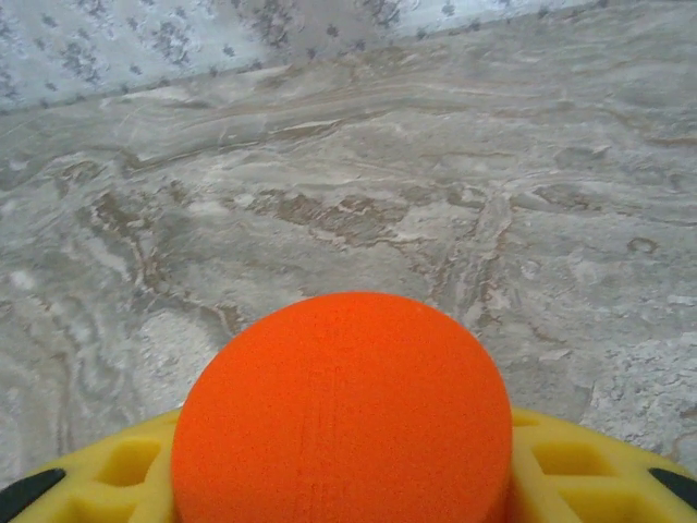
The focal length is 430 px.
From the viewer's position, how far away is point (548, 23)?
387 millimetres

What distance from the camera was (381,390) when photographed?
0.208 ft

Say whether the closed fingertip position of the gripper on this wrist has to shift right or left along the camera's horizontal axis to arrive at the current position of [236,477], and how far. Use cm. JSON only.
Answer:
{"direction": "left", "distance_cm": 1.7}

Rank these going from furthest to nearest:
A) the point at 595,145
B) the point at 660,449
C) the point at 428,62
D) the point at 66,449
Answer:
the point at 428,62 → the point at 595,145 → the point at 66,449 → the point at 660,449

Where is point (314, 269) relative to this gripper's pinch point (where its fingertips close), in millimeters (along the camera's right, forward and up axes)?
(-24, 184, 30)

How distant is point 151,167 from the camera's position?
386 mm

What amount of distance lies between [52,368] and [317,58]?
1.184 ft

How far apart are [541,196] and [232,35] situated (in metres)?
0.36

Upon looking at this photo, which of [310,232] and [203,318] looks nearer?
[203,318]

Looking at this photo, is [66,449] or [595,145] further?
[595,145]

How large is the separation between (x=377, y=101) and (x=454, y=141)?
8.9 cm

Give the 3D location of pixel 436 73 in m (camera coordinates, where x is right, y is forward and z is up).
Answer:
(0.077, 0.377, 0.168)

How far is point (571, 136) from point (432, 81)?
13.1 cm

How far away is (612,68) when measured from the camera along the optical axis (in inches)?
13.02

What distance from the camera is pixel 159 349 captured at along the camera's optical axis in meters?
0.27

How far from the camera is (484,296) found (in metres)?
0.24

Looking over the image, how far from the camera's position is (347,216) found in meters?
0.30

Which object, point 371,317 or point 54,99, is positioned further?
point 54,99

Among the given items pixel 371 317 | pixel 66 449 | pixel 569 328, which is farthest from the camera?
pixel 66 449

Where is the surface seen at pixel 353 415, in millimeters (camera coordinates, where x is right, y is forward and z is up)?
(0, 61, -22)

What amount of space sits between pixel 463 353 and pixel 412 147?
27.9 centimetres

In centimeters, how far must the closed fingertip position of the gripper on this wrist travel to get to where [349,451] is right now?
3.7

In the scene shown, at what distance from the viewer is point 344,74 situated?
16.06 inches

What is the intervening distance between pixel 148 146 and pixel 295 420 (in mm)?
416

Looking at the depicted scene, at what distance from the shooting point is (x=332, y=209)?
1.002 ft

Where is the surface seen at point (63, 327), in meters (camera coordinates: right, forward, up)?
(-0.200, 0.295, -0.046)

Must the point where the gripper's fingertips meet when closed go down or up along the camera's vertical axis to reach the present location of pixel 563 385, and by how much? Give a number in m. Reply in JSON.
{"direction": "down", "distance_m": 0.024}
